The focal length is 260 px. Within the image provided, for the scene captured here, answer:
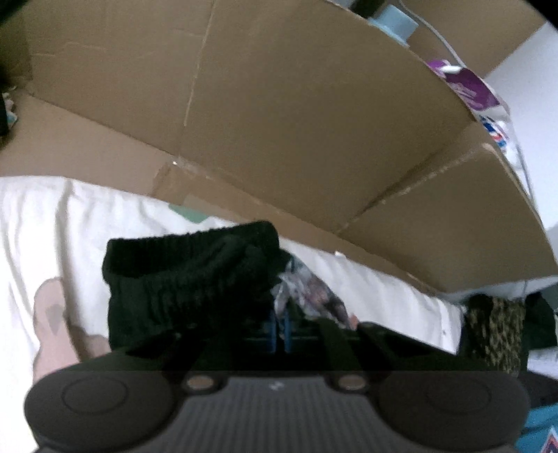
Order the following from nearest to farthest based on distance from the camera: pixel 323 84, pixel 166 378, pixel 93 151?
pixel 166 378 < pixel 323 84 < pixel 93 151

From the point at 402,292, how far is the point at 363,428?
0.928 feet

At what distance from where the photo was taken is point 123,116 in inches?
8.87

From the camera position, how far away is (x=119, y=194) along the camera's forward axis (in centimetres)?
20.7

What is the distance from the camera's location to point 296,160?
0.23 meters

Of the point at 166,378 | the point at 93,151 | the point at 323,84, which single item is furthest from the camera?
the point at 93,151

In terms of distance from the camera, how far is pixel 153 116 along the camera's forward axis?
0.729ft

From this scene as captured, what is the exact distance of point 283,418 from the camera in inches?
1.93

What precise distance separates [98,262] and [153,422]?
0.18 m

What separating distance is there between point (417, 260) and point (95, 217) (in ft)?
1.20

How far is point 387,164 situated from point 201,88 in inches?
6.98

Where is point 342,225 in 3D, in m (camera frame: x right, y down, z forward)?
(0.076, -0.020, 0.288)

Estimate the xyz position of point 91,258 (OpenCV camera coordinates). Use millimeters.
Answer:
(-153, 12, 171)

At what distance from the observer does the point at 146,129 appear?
0.777 feet

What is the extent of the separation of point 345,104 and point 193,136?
0.494ft

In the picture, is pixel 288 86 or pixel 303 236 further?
pixel 303 236

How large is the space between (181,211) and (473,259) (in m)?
0.34

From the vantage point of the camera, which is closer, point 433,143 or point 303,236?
point 433,143

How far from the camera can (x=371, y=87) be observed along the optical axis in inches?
6.01

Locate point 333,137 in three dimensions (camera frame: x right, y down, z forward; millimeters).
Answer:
(47, -89, 198)

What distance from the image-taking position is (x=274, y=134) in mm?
212

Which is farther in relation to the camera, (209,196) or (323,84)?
(209,196)

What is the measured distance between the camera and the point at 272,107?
191 mm
